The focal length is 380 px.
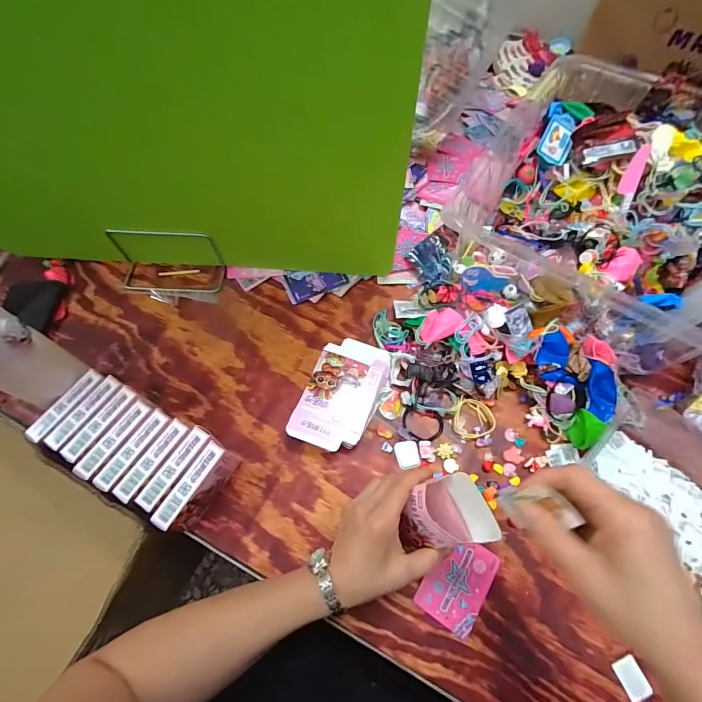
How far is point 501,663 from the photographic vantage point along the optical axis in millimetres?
372

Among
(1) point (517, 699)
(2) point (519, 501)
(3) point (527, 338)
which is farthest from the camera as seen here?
(3) point (527, 338)

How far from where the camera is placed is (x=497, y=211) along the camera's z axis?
0.587 metres

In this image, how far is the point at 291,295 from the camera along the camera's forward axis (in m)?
0.563

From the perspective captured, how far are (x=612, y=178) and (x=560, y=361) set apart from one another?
0.297 metres

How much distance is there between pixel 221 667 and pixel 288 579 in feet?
0.268

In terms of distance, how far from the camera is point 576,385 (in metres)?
0.460

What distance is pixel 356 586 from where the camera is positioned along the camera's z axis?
0.332m

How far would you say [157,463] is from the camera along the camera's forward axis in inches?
15.85

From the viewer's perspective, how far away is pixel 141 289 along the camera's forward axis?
0.572 metres

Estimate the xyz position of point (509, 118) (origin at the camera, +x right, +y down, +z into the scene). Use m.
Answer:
(0.316, -0.463, 0.756)

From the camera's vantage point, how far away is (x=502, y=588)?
1.320 feet

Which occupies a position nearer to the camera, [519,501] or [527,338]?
[519,501]

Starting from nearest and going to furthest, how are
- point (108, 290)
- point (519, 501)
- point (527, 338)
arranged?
point (519, 501) < point (527, 338) < point (108, 290)

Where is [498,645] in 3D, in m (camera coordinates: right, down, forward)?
(0.146, 0.292, 0.377)

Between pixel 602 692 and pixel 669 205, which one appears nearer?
pixel 602 692

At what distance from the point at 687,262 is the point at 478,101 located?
19.60 inches

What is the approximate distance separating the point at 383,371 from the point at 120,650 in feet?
1.205

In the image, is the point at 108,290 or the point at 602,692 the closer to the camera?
the point at 602,692

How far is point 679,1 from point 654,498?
2.413ft

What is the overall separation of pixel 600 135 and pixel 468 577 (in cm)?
61.9

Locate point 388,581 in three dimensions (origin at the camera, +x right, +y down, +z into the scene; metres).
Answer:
(0.033, 0.204, 0.337)

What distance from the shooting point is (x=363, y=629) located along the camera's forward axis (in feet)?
1.275
